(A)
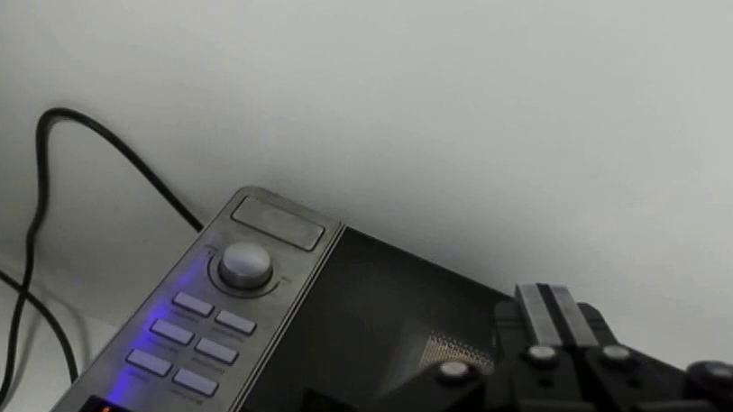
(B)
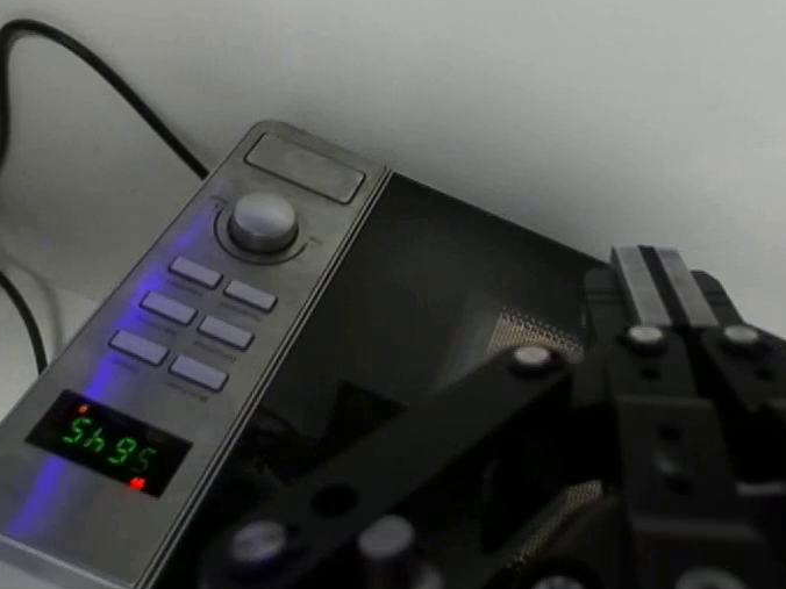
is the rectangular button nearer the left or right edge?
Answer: Left.
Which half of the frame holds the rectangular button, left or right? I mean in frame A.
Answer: Left.
